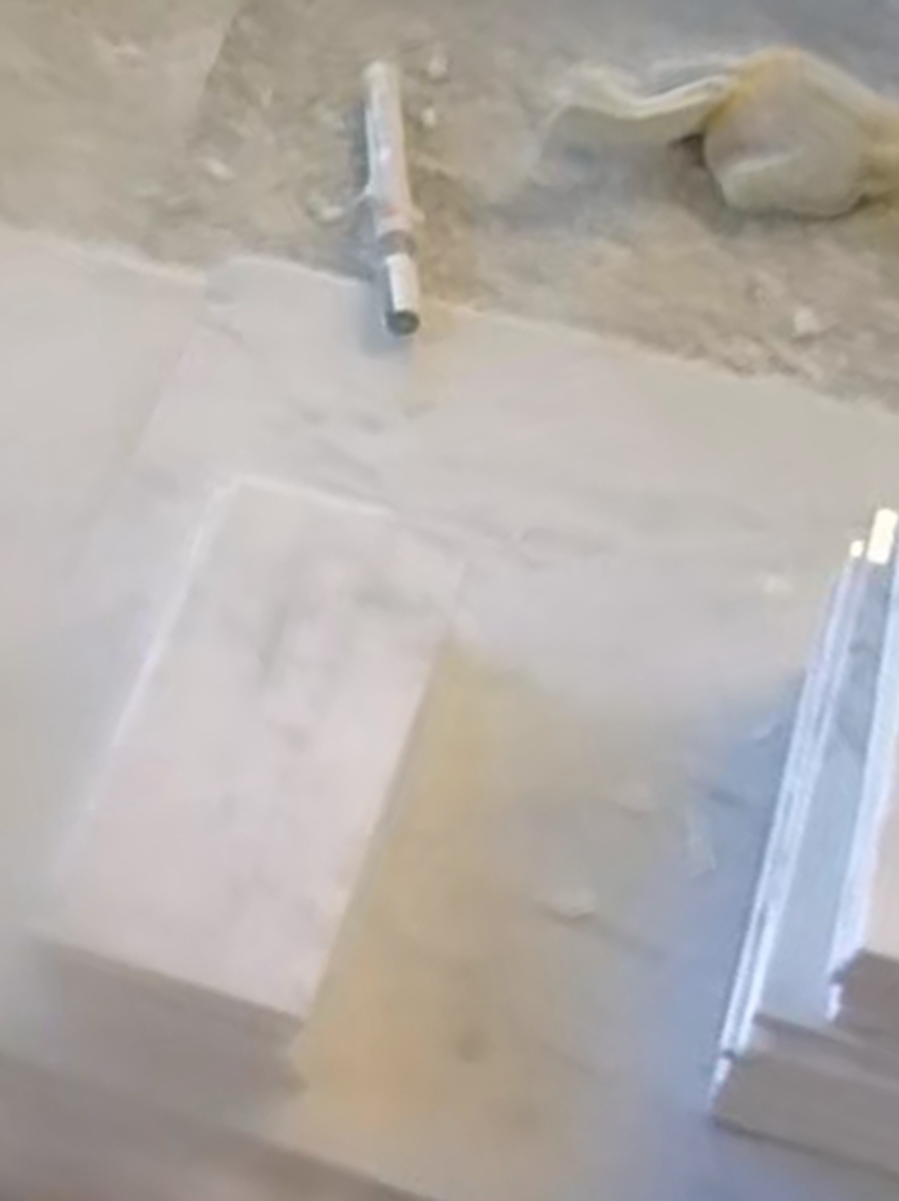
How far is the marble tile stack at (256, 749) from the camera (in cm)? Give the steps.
Edges: (349, 500), (171, 979)
Actual size ~ 14.7 cm
Size in the image = sqrt((349 - 171)**2 + (979 - 500)**2) = 511 px
Focal length ~ 1750 px
Distance from the camera = focal length * actual size / size in the image = 1750 * 14.7 / 511 = 50.3 cm
